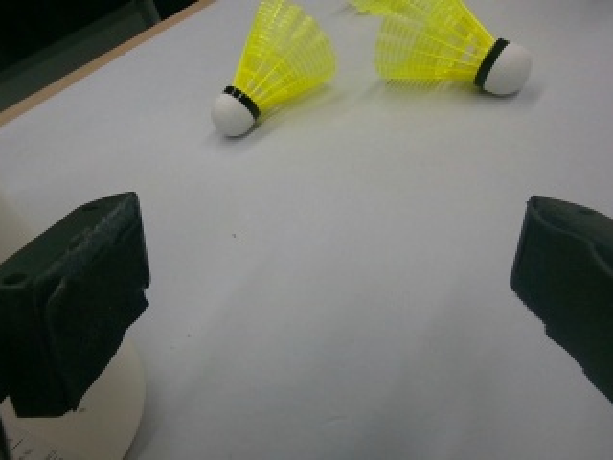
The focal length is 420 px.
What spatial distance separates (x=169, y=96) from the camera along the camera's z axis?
1.063 ft

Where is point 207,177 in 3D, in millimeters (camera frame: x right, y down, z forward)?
(-57, -30, 237)

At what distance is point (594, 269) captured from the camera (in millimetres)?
72

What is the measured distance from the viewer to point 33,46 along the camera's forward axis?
1.476m

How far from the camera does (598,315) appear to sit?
0.072m

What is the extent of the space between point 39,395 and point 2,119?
459 mm

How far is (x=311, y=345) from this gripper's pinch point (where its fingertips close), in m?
0.052

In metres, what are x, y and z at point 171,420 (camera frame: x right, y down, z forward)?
(-0.046, 0.065, 0.140)

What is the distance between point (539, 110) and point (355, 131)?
98 mm

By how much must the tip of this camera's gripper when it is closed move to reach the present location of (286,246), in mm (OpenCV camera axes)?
(-18, 1, 75)

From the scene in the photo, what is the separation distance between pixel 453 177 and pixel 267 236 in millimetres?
92

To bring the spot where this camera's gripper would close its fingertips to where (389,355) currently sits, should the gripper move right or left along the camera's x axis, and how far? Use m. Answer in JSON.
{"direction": "right", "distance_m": 0.020}

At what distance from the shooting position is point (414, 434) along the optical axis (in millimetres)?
124

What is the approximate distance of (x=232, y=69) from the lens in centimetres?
33.7

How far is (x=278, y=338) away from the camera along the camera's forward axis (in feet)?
0.509

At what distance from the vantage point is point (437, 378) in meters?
0.134

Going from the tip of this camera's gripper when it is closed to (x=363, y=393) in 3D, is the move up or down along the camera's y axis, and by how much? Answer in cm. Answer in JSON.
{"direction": "down", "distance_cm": 4.7}

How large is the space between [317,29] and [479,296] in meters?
0.183

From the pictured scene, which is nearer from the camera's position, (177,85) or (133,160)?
(133,160)

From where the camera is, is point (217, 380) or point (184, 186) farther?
point (184, 186)

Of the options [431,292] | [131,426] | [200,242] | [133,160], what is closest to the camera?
[131,426]

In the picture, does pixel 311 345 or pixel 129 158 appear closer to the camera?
pixel 311 345

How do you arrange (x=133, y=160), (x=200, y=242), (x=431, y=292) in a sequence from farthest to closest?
(x=133, y=160) → (x=200, y=242) → (x=431, y=292)

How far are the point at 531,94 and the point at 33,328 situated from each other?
0.840ft

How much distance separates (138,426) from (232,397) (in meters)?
0.034

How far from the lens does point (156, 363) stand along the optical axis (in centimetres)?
15.7

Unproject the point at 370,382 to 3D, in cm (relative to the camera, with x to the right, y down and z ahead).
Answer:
(2.1, 5.0, 13.7)
